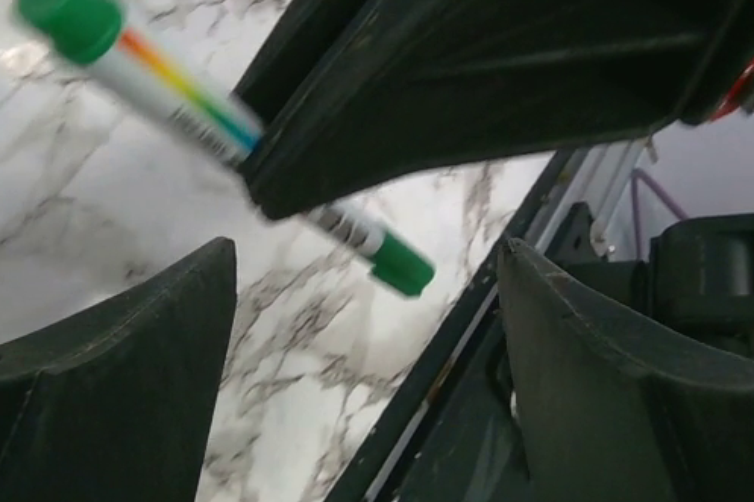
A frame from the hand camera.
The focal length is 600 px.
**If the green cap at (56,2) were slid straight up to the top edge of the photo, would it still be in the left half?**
yes

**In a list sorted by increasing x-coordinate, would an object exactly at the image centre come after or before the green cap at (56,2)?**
after

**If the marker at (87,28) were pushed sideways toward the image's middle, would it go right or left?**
right

